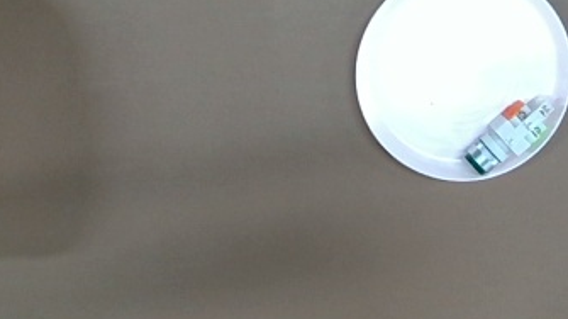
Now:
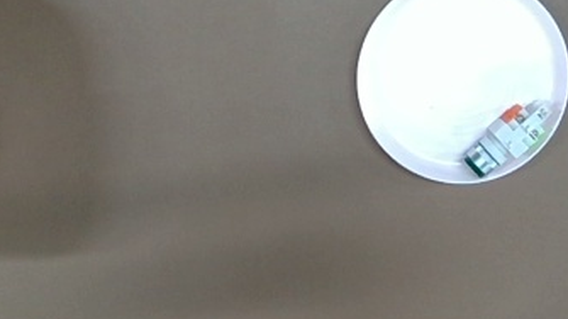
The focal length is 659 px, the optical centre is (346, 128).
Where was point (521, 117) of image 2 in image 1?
[523, 114]
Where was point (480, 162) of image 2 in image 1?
[481, 159]
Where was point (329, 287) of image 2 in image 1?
[328, 285]
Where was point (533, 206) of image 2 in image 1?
[534, 203]
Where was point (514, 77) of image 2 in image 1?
[516, 72]
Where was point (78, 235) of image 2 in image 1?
[73, 233]
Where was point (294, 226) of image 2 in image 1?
[292, 224]
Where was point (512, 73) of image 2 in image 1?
[514, 69]
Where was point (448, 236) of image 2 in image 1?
[448, 234]
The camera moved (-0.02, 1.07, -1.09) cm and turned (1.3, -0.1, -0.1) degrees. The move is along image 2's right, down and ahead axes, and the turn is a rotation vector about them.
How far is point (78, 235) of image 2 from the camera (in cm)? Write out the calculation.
In image 1: (73, 233)
Lens distortion: small
With the camera's turn undone = (73, 233) rotated by (-1.3, 0.1, 0.1) degrees = (73, 248)
Parallax in y = 248 - 235 = 13 px
Pixels from centre = 248 - 128 = 120 px
Depth = (focal length * move down - pixels from centre * move ahead) / parallax = (659 * 1.07 - 120 * (-1.09)) / 13 = (705.13 - (-130.8)) / 13 = 835.93 / 13 = 64.3 cm
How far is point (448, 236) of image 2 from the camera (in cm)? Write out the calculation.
In image 1: (448, 234)
Lens distortion: small
With the camera's turn undone = (448, 234) rotated by (-1.3, 0.1, 0.1) degrees = (449, 250)
Parallax in y = 250 - 236 = 14 px
Pixels from centre = 250 - 128 = 122 px
Depth = (focal length * move down - pixels from centre * move ahead) / parallax = (659 * 1.07 - 122 * (-1.09)) / 14 = (705.13 - (-132.98)) / 14 = 838.11 / 14 = 59.9 cm
